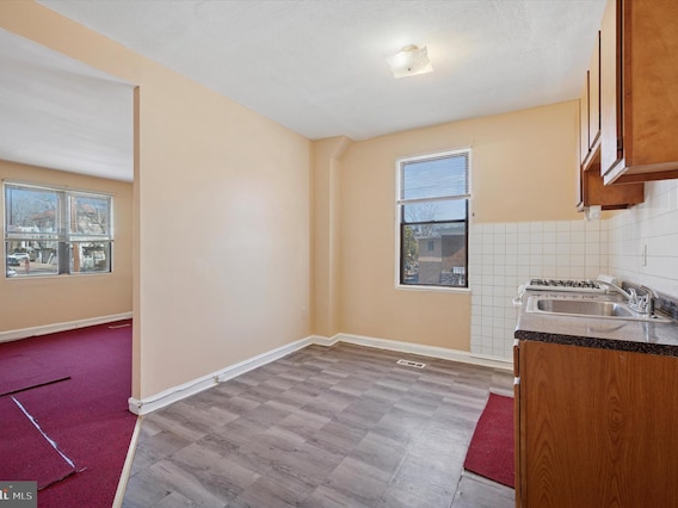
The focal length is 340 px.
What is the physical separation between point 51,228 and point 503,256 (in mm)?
6577

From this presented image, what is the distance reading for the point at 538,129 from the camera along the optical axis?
11.4 feet

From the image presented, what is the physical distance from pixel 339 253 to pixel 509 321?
2.24m

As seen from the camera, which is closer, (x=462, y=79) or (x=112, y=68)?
(x=112, y=68)

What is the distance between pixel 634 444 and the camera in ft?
4.06

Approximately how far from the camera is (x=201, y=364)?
10.2 feet

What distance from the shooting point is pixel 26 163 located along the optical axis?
4.95m

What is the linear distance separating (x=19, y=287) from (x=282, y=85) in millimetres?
5012

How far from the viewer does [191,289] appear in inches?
119

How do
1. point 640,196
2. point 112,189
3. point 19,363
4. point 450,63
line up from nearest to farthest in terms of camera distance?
point 640,196 < point 450,63 < point 19,363 < point 112,189

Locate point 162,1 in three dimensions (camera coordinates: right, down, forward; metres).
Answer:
(-1.07, -1.54, 2.04)

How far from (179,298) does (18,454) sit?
1.35m

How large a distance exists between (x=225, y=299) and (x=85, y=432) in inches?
56.3

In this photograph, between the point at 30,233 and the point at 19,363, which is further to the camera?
the point at 30,233

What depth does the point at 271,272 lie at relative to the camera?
3944 mm

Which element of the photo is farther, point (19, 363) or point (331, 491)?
point (19, 363)

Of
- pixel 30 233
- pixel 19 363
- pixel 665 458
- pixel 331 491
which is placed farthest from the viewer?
pixel 30 233

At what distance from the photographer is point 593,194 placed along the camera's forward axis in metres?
2.29

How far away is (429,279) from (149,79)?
11.4 feet

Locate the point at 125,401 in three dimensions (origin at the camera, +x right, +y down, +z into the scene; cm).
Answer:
(-183, 127, 287)

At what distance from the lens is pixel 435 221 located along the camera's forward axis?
4.12 metres

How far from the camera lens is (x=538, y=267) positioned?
3.49 m

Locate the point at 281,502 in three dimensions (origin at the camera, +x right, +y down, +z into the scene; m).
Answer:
(-0.29, 1.27, 1.71)
